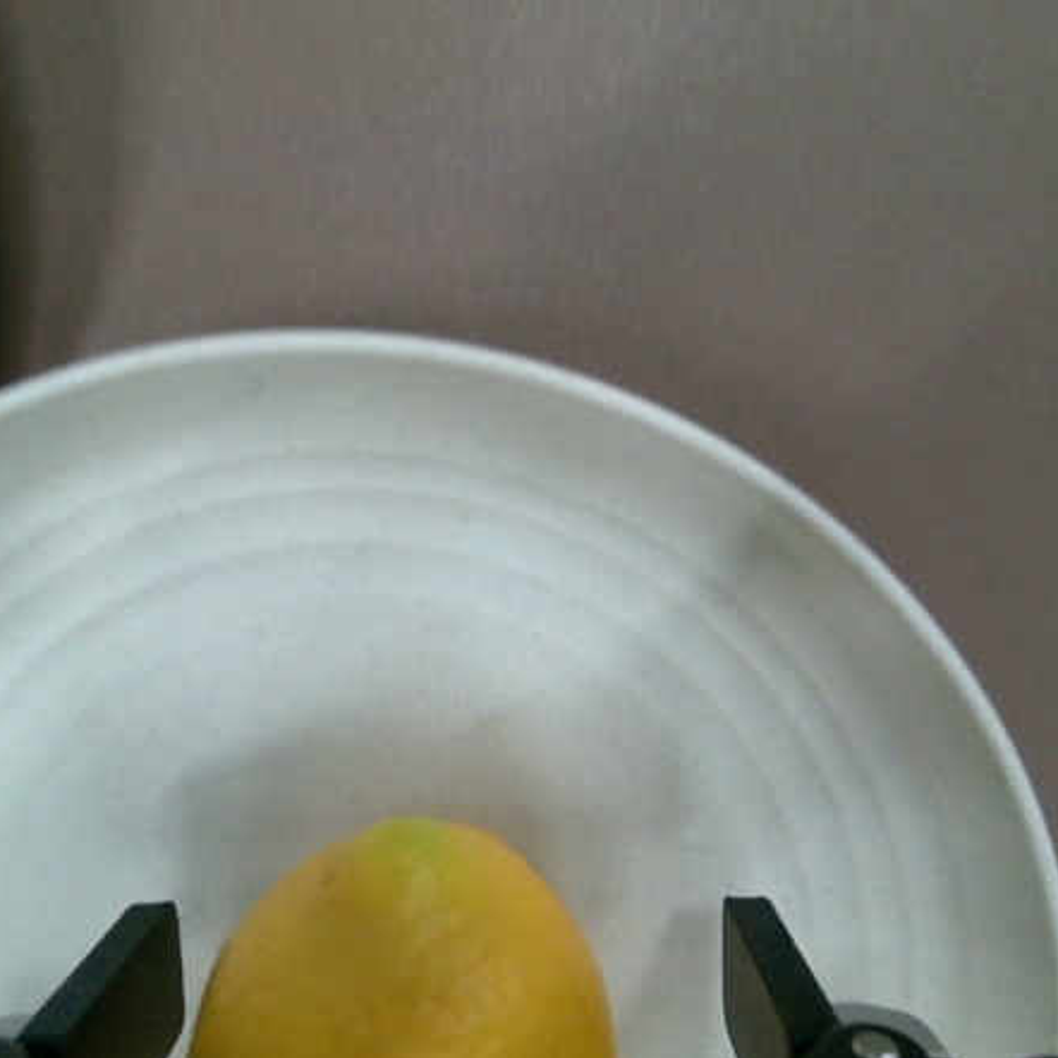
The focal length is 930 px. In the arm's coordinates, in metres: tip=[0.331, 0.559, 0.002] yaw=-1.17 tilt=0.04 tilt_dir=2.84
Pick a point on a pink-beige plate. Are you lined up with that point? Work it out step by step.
Pink-beige plate: at (460, 597)
Going straight down, the gripper lands at: (452, 915)
Error right in the picture ~ 0.003 m
Error up in the picture ~ 0.058 m
Picture right, in the arm's axes = (cos(yaw), sin(yaw)) = (cos(-1.17), sin(-1.17)) = (0.390, -0.921)
Picture up, in the arm's axes = (-sin(yaw), cos(yaw)) = (0.921, 0.390)
Move = error right * picture right + error up * picture up = 0.003 * (0.390, -0.921) + 0.058 * (0.921, 0.390) = (0.055, 0.020) m
New position = tip + move = (0.331, 0.559) + (0.055, 0.020) = (0.386, 0.579) m
Distance to move = sqrt(0.055**2 + 0.020**2) = 0.059 m
Lined up (within 0.02 m)? 0.059 >= 0.02, so no
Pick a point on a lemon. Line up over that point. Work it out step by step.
Lemon: at (403, 992)
Going straight down, the gripper lands at: (452, 915)
Error right in the picture ~ -0.002 m
Error up in the picture ~ 0.013 m (measured in the arm's xy plane; from this camera angle, the point appears below the landing spot)
Picture right, in the arm's axes = (cos(yaw), sin(yaw)) = (cos(-1.17), sin(-1.17)) = (0.390, -0.921)
Picture up, in the arm's axes = (-sin(yaw), cos(yaw)) = (0.921, 0.390)
Move = error right * picture right + error up * picture up = -0.002 * (0.390, -0.921) + 0.013 * (0.921, 0.390) = (0.011, 0.007) m
New position = tip + move = (0.331, 0.559) + (0.011, 0.007) = (0.342, 0.566) m
Distance to move = sqrt(0.011**2 + 0.007**2) = 0.013 m
Lined up before the move (within 0.02 m)? 0.013 < 0.02, so yes
